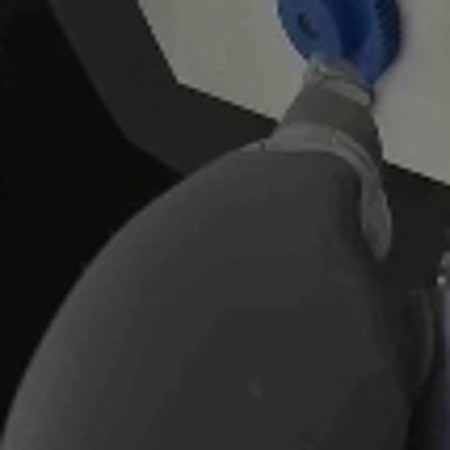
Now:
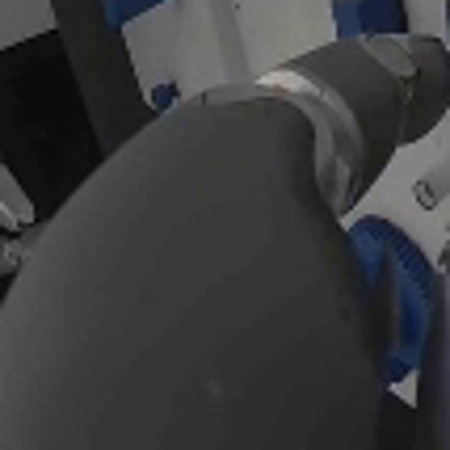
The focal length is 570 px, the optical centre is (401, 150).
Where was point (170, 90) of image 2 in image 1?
out of view
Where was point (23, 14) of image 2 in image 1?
out of view
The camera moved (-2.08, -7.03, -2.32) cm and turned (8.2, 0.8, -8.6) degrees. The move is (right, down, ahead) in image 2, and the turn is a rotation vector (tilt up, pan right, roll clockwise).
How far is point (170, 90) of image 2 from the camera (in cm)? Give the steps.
Match in image 1: out of view, so can't triangulate
Estimated depth ≈ 31.4 cm
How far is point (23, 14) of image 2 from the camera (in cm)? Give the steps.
Match in image 1: out of view, so can't triangulate
Estimated depth ≈ 128.3 cm
